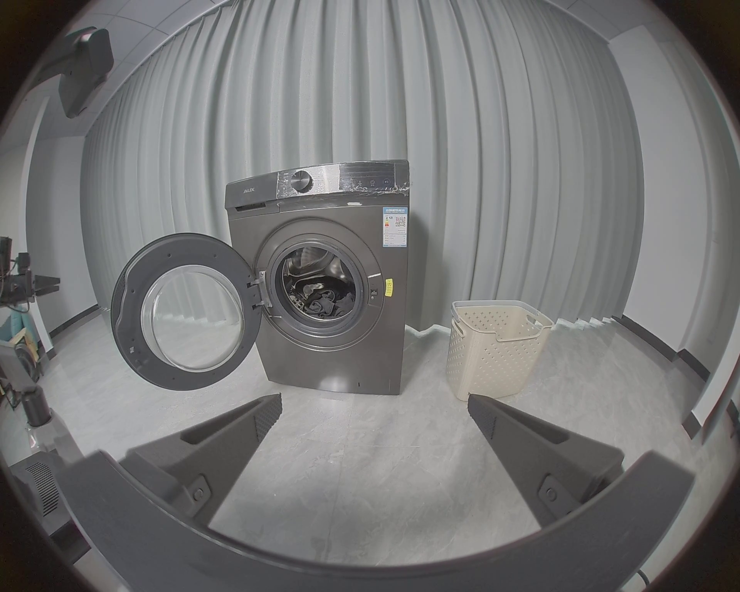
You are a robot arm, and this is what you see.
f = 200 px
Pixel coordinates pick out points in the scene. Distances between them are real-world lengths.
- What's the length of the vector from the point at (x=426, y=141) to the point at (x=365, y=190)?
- 69.3 cm
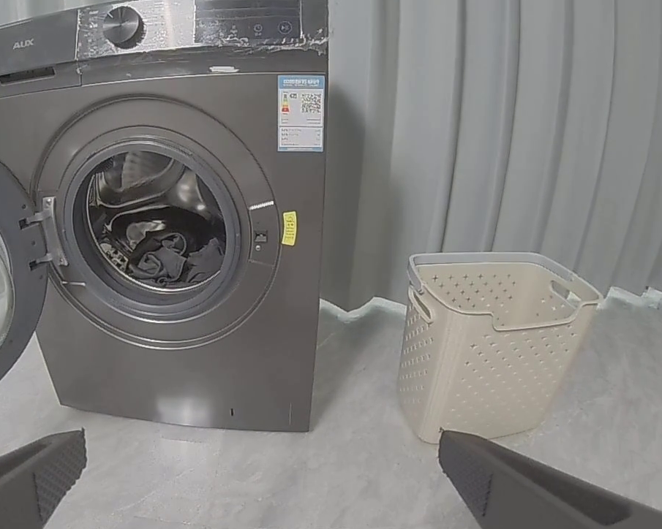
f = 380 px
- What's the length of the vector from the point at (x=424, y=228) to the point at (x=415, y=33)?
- 59.0 cm
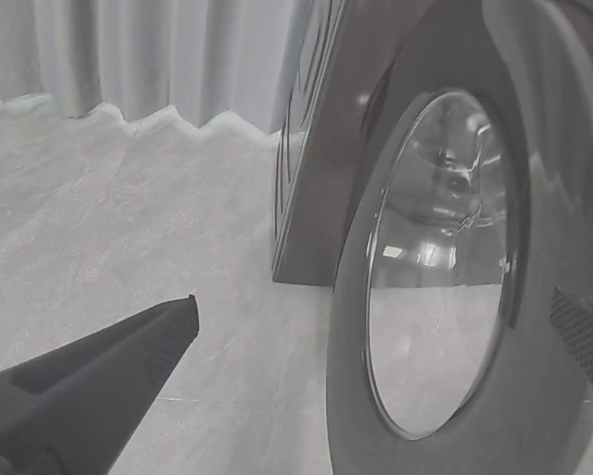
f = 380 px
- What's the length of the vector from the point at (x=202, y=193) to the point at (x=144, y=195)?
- 13.9 cm
